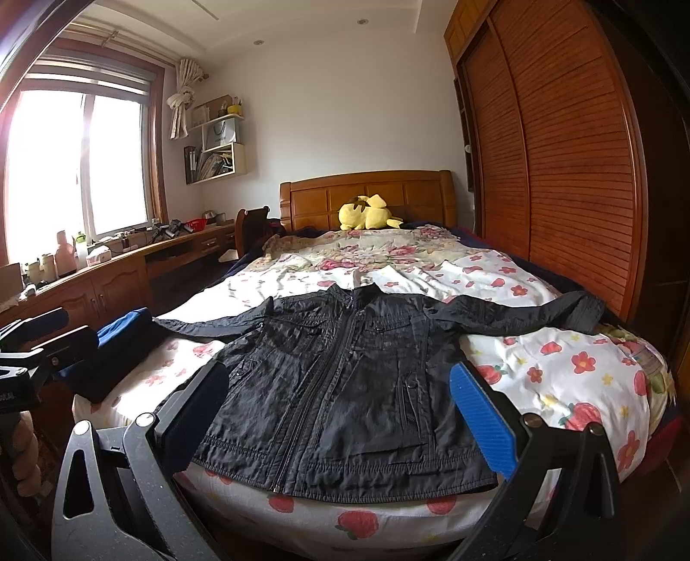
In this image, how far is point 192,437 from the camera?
73 millimetres

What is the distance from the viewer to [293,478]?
0.826ft

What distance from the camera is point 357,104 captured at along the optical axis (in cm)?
181.3

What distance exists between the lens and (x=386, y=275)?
3.318 feet

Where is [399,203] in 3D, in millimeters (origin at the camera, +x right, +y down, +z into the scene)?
(466, -666, 1919)

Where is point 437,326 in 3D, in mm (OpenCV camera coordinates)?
(223, 81, 565)

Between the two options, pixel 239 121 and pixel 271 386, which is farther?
pixel 239 121

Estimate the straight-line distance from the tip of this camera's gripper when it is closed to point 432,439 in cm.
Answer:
23.4

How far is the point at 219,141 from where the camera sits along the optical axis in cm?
185.8

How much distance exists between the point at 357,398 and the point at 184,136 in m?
2.254

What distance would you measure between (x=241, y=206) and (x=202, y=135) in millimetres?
788

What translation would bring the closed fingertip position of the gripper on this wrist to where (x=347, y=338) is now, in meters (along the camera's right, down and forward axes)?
(0.019, 0.073, 0.466)

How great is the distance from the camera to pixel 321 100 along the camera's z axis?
6.010ft

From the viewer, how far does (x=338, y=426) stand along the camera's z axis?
0.317m

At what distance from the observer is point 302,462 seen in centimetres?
27.0

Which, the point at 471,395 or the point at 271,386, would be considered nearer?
the point at 471,395

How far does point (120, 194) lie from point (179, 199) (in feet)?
1.894

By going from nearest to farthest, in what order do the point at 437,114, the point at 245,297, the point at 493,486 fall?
1. the point at 493,486
2. the point at 245,297
3. the point at 437,114

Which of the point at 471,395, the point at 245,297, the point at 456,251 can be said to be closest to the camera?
the point at 471,395

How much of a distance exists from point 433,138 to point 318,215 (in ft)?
3.791

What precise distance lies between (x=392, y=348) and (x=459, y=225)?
1.797 metres

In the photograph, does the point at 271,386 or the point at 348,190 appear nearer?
the point at 271,386

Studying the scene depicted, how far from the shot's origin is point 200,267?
65.05 inches

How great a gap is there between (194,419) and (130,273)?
56.60 inches

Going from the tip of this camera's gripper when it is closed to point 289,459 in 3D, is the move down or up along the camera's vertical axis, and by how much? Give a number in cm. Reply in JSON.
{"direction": "down", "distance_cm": 17.3}

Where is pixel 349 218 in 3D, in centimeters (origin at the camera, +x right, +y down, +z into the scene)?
(7.5, -50.8, 184.0)

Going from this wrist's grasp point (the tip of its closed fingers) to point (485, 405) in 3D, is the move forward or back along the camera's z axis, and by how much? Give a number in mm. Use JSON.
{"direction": "back", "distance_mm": 51}
